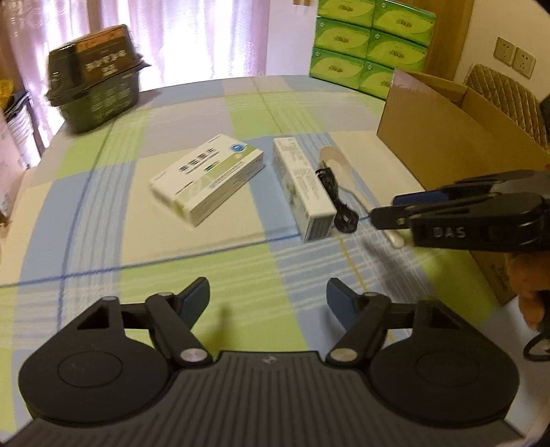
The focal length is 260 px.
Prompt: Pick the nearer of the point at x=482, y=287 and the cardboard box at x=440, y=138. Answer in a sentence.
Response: I'd say the point at x=482, y=287.

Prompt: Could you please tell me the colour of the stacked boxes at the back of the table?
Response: The stacked boxes are green.

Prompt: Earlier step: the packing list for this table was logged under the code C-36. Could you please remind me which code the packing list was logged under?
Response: The packing list was logged under the code C-36.

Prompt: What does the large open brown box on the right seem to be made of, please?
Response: It seems to be made of cardboard.

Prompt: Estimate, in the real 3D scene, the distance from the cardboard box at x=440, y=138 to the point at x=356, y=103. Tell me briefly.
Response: Roughly 10.3in in a straight line.

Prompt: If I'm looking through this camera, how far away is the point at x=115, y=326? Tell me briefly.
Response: 2.7in, roughly.

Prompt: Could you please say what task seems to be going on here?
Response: It looks as though small items on the table are being picked up or sorted, perhaps to be packed into a box.

